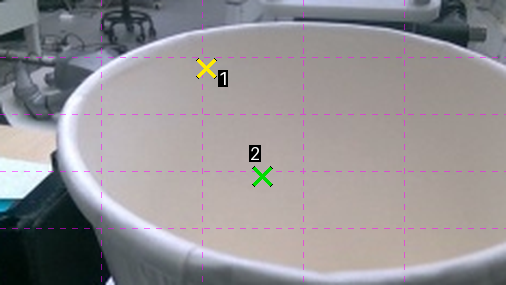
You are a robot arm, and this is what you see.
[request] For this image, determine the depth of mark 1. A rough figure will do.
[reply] 0.10 m.
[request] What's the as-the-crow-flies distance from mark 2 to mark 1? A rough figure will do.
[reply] 0.03 m.
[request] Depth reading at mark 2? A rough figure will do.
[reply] 0.12 m.
